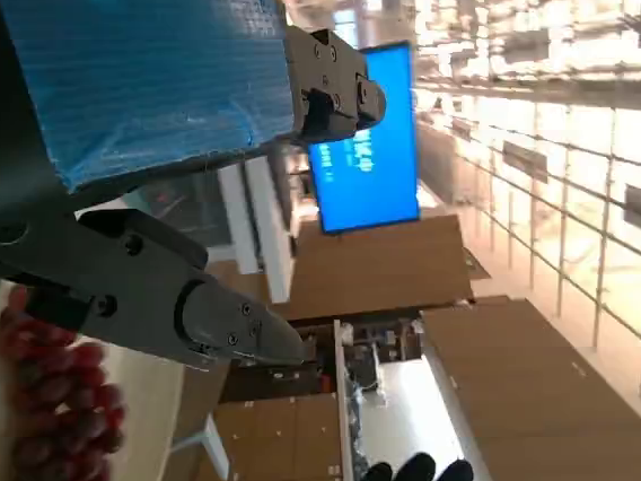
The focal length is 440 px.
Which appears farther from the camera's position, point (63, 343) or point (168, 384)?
point (168, 384)

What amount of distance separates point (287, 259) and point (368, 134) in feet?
1.758

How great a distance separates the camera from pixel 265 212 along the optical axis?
1.424 meters

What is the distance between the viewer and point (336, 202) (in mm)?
1669

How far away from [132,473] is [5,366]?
0.472ft

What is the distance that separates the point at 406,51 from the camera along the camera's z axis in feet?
4.678

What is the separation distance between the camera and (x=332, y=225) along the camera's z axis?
171.2 cm

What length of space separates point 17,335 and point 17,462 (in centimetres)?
8.0

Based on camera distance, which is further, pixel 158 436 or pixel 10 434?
pixel 158 436

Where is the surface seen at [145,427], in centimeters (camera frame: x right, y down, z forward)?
(-15.6, 16.6, 38.6)

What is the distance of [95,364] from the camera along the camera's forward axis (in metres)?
0.321

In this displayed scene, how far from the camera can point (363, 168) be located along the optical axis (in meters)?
1.609

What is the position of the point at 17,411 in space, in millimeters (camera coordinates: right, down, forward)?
(-200, 113, 282)

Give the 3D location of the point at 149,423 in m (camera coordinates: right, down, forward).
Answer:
(-0.154, 0.165, 0.390)

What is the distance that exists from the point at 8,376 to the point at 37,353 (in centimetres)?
2.1

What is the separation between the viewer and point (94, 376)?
0.314m

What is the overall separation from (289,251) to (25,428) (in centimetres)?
142.7

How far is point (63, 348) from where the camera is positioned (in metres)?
0.306

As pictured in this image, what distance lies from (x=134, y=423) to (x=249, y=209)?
1087 millimetres

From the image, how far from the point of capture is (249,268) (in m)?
1.497
